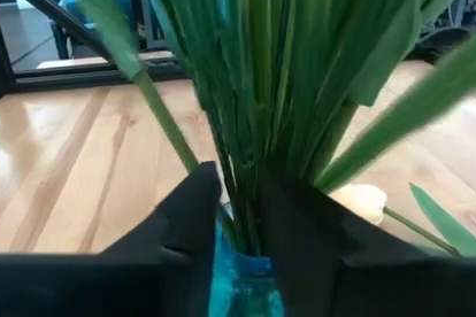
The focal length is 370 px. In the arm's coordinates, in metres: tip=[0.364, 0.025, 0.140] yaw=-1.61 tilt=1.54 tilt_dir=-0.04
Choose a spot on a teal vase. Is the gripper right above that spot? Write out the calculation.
Teal vase: pixel (245, 295)
Going straight down, the gripper lands at: (242, 176)
Gap right in the image ~ -0.002 m
Gap up in the image ~ -0.013 m
Image right, in the arm's axes = (cos(yaw), sin(yaw)) = (cos(-1.61), sin(-1.61)) = (-0.039, -0.999)
Image up, in the arm's axes = (-sin(yaw), cos(yaw)) = (0.999, -0.039)
Move = gap right * image right + gap up * image up = -0.002 * (-0.039, -0.999) + (-0.013) * (0.999, -0.039) = (-0.013, 0.003) m
New position = tip + move = (0.364, 0.025) + (-0.013, 0.003) = (0.351, 0.028) m
Distance to move = sqrt((-0.013)**2 + 0.003**2) = 0.013 m
Lined up (within 0.02 m)? 0.013 < 0.02, so yes
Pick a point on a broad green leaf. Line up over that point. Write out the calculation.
Broad green leaf: pixel (468, 244)
Going straight down, the gripper lands at: (242, 176)
Gap right in the image ~ 0.158 m
Gap up in the image ~ 0.108 m, ignoring height (the point only appears below the landing spot because of the viewpoint)
Image right, in the arm's axes = (cos(yaw), sin(yaw)) = (cos(-1.61), sin(-1.61)) = (-0.039, -0.999)
Image up, in the arm's axes = (-sin(yaw), cos(yaw)) = (0.999, -0.039)
Move = gap right * image right + gap up * image up = 0.158 * (-0.039, -0.999) + 0.108 * (0.999, -0.039) = (0.102, -0.162) m
New position = tip + move = (0.364, 0.025) + (0.102, -0.162) = (0.466, -0.137) m
Distance to move = sqrt(0.102**2 + (-0.162)**2) = 0.191 m
Lined up already (within 0.02 m)? 0.191 >= 0.02, so no
